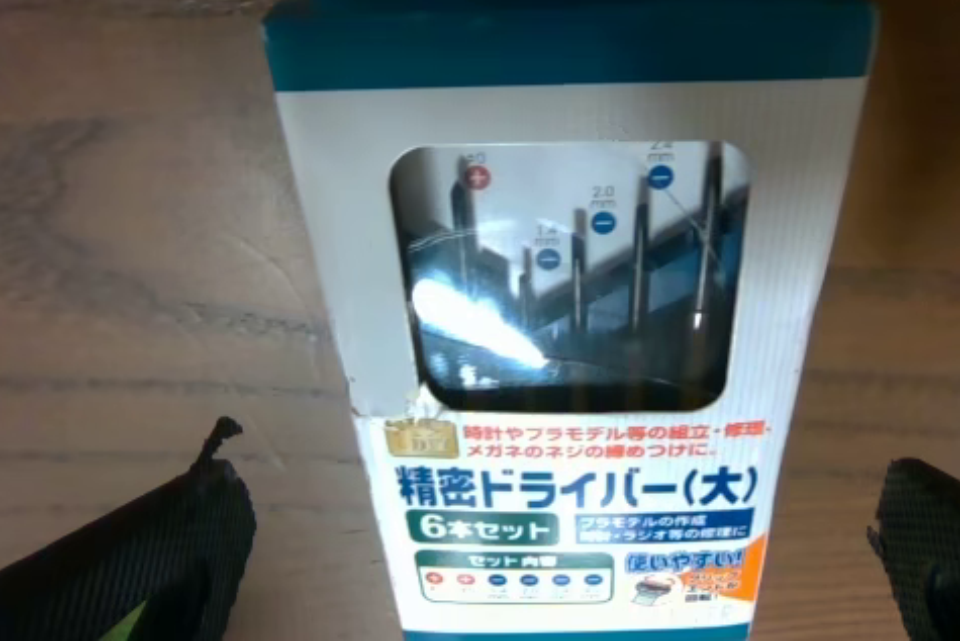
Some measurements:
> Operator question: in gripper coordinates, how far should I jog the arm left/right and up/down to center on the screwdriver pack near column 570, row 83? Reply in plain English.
Aligning the claw with the screwdriver pack near column 570, row 83 in gripper coordinates takes 0.2 centimeters right and 5.9 centimeters up.
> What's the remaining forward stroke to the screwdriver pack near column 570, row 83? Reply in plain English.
Along where the gripper points, the separation between its tips and the screwdriver pack near column 570, row 83 is 1.3 centimeters.
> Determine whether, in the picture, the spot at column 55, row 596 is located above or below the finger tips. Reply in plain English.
The spot at column 55, row 596 appears below the finger tips in the picture.
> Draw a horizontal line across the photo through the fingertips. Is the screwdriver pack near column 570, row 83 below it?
No.
